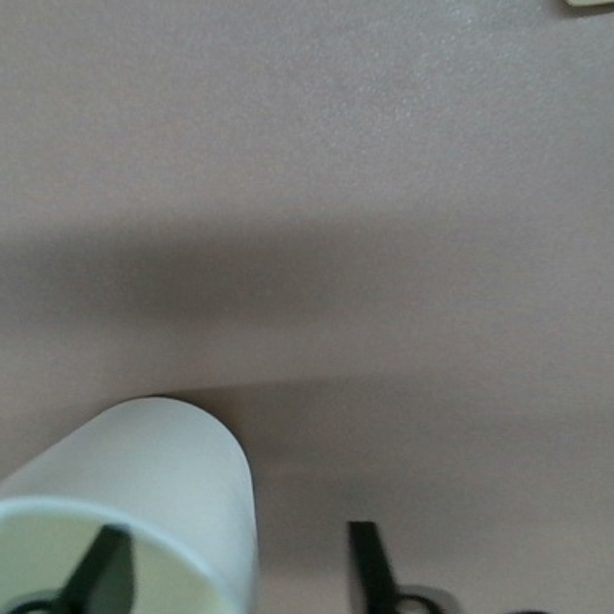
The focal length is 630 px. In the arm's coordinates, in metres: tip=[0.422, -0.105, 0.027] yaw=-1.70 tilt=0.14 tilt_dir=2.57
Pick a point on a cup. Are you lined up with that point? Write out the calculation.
Cup: pixel (156, 469)
Where the gripper would land: (245, 519)
Error right in the image: about -0.017 m
Error up in the image: about 0.031 m
Image right, in the arm's axes = (cos(yaw), sin(yaw)) = (cos(-1.70), sin(-1.70)) = (-0.129, -0.992)
Image up, in the arm's axes = (-sin(yaw), cos(yaw)) = (0.992, -0.129)
Move = error right * image right + error up * image up = -0.017 * (-0.129, -0.992) + 0.031 * (0.992, -0.129) = (0.033, 0.013) m
Goal = tip + move = (0.422, -0.105) + (0.033, 0.013) = (0.455, -0.092) m
Distance to move = sqrt(0.033^2 + 0.013^2) = 0.035 m
Lined up (within 0.02 m)? 0.035 >= 0.02, so no
